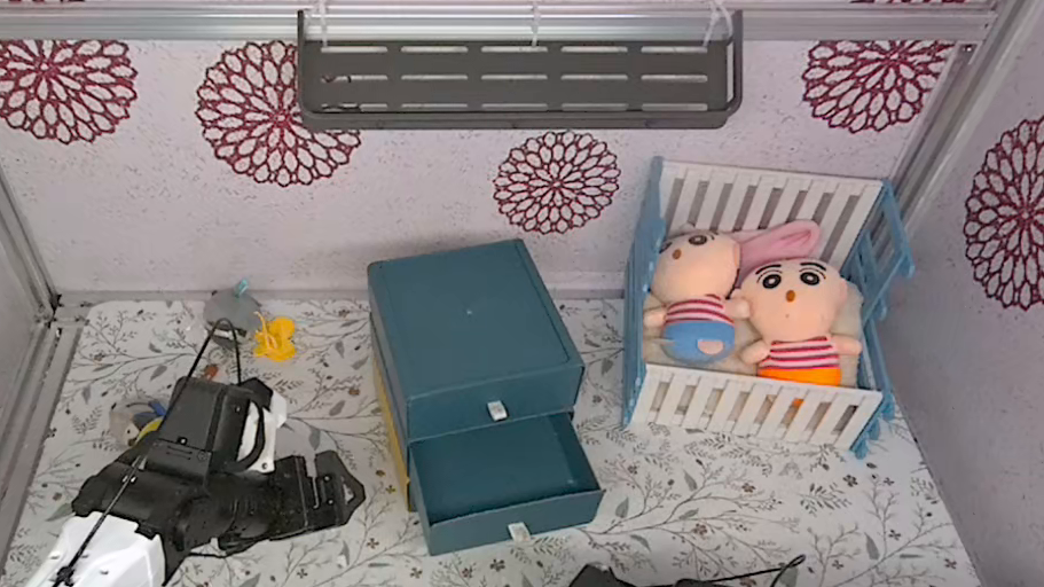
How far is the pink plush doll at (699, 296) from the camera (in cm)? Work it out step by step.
Edge pixels: (699, 228), (699, 365)
Actual size: about 17.6 cm
Size in the image = 365 - 228 = 137 px
Focal length: about 850 px
Distance from the camera = focal length * actual size / size in the image = 850 * 17.6 / 137 = 109.2 cm
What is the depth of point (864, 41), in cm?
100.2
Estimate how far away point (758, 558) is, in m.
0.98
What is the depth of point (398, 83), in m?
0.96
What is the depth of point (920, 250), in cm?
111.7
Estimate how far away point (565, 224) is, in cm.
121.2
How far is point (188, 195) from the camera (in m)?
1.16
